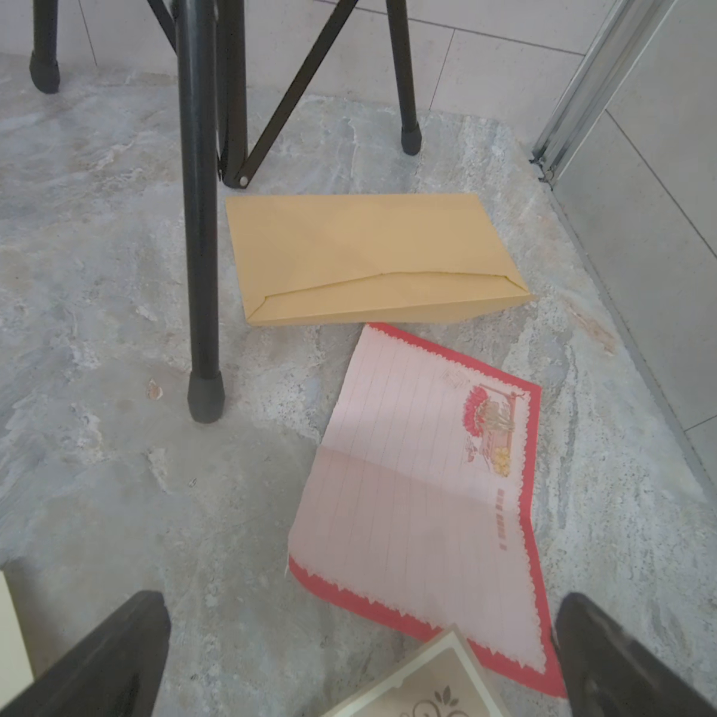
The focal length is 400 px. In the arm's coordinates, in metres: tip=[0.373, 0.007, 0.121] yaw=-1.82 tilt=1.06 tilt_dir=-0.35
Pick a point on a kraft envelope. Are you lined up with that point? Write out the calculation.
Kraft envelope: pixel (339, 257)
Spot straight below the gripper: (313, 637)
Error right in the image ≈ 0.003 m
Error up in the image ≈ 0.224 m
Image right, in the arm's axes = (cos(yaw), sin(yaw)) = (cos(-1.82), sin(-1.82)) = (-0.247, -0.969)
Image up, in the arm's axes = (-sin(yaw), cos(yaw)) = (0.969, -0.247)
Move = error right × image right + error up × image up = 0.003 × (-0.247, -0.969) + 0.224 × (0.969, -0.247) = (0.216, -0.058) m
New position = tip + move = (0.373, 0.007) + (0.216, -0.058) = (0.589, -0.051) m
Distance to move = √(0.216² + (-0.058)²) = 0.224 m
Lined up (within 0.02 m)? 0.224 ≥ 0.02, so no
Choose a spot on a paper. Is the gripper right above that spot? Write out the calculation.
Paper: pixel (410, 536)
Spot straight below the gripper: (313, 637)
Error right in the image ≈ 0.049 m
Error up in the image ≈ 0.043 m
Image right, in the arm's axes = (cos(yaw), sin(yaw)) = (cos(-1.82), sin(-1.82)) = (-0.247, -0.969)
Image up, in the arm's axes = (-sin(yaw), cos(yaw)) = (0.969, -0.247)
Move = error right × image right + error up × image up = 0.049 × (-0.247, -0.969) + 0.043 × (0.969, -0.247) = (0.030, -0.058) m
New position = tip + move = (0.373, 0.007) + (0.030, -0.058) = (0.403, -0.051) m
Distance to move = √(0.030² + (-0.058)²) = 0.065 m
Lined up (within 0.02 m)? 0.065 ≥ 0.02, so no
